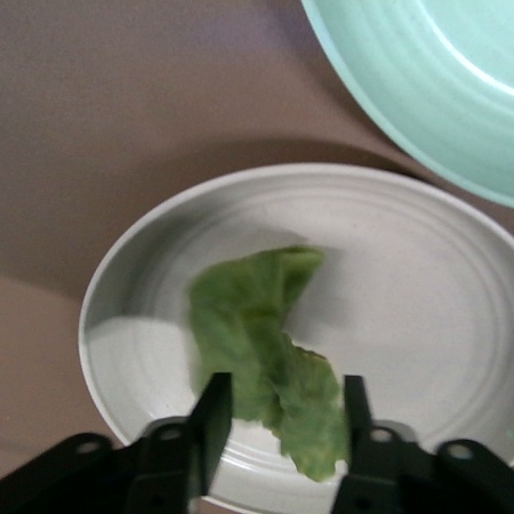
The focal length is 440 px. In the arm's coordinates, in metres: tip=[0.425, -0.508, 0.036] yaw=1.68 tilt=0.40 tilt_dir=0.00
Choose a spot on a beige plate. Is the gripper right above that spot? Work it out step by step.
Beige plate: at (448, 297)
Going straight down, the gripper lands at: (288, 395)
Offset right in the picture ~ 0.063 m
Offset up in the picture ~ 0.030 m
Picture right, in the arm's axes = (cos(yaw), sin(yaw)) = (cos(1.68), sin(1.68)) = (-0.109, 0.994)
Picture up, in the arm's axes = (-sin(yaw), cos(yaw)) = (-0.994, -0.109)
Move = offset right * picture right + offset up * picture up = 0.063 * (-0.109, 0.994) + 0.030 * (-0.994, -0.109) = (-0.037, 0.059) m
Target = tip + move = (0.425, -0.508) + (-0.037, 0.059) = (0.388, -0.449) m
Length of the move = sqrt((-0.037)**2 + 0.059**2) = 0.070 m
Lined up (within 0.02 m)? 0.070 >= 0.02, so no
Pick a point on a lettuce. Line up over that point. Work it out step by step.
Lettuce: at (270, 360)
Going straight down, the gripper lands at: (288, 395)
Offset right in the picture ~ -0.006 m
Offset up in the picture ~ 0.015 m
Picture right, in the arm's axes = (cos(yaw), sin(yaw)) = (cos(1.68), sin(1.68)) = (-0.109, 0.994)
Picture up, in the arm's axes = (-sin(yaw), cos(yaw)) = (-0.994, -0.109)
Move = offset right * picture right + offset up * picture up = -0.006 * (-0.109, 0.994) + 0.015 * (-0.994, -0.109) = (-0.014, -0.008) m
Target = tip + move = (0.425, -0.508) + (-0.014, -0.008) = (0.411, -0.516) m
Length of the move = sqrt((-0.014)**2 + (-0.008)**2) = 0.016 m
Lined up already (within 0.02 m)? 0.016 < 0.02, so yes
